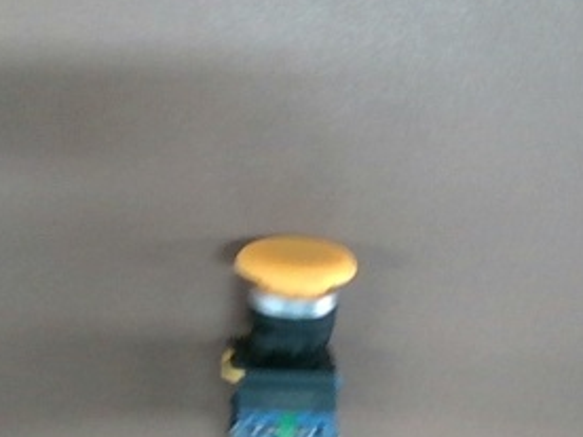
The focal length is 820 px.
camera depth of the spot at [243, 220] - 281 millimetres.
camera depth of the spot at [307, 1] - 268 millimetres.
camera depth of the spot at [121, 429] - 292 millimetres.
camera depth of the spot at [436, 383] - 299 millimetres.
camera depth of the spot at [531, 136] - 283 millimetres.
camera depth of the spot at [123, 317] - 284 millimetres.
